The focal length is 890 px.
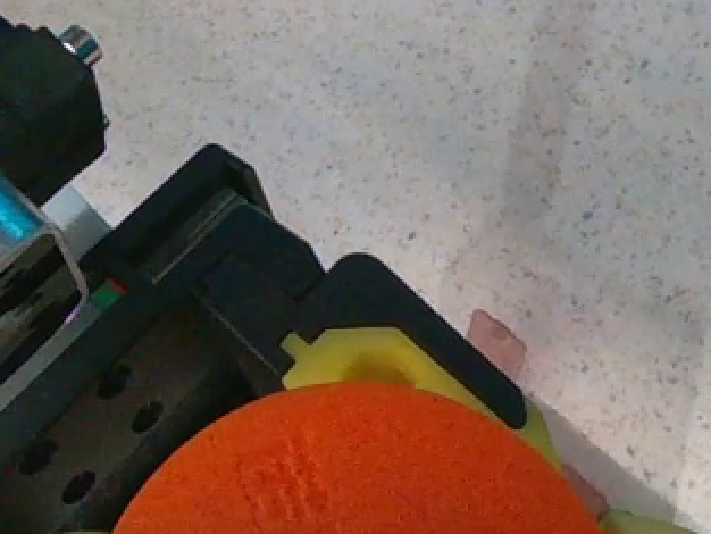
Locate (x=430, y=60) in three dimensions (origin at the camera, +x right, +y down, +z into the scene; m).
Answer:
(0.041, -0.112, 0.480)

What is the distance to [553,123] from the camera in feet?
1.452

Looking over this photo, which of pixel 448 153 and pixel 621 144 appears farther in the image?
pixel 448 153

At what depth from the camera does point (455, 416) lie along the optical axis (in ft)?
0.285

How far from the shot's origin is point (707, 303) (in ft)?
1.272

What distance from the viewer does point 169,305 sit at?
14.5cm

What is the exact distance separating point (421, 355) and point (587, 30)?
1.170 ft

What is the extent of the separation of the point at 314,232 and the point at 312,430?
38.3cm

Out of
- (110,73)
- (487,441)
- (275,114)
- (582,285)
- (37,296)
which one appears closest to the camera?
(487,441)

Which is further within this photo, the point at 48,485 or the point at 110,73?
the point at 110,73

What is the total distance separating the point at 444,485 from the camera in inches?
3.25

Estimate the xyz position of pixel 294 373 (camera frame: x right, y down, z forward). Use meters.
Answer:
(-0.010, 0.017, 0.139)

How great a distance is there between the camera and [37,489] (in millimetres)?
142

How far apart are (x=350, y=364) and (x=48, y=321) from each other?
46mm

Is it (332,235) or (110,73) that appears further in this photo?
(110,73)

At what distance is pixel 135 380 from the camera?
0.147 meters

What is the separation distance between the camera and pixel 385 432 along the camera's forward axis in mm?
85

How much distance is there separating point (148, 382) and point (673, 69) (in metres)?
0.357

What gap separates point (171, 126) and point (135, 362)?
40.0 centimetres

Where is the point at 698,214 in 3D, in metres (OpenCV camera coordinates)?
(0.155, -0.024, 0.402)

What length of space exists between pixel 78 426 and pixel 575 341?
0.296 metres

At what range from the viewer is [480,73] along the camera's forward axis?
0.466 m

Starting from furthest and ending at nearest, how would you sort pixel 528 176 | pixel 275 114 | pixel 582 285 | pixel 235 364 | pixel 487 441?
pixel 275 114, pixel 528 176, pixel 582 285, pixel 235 364, pixel 487 441
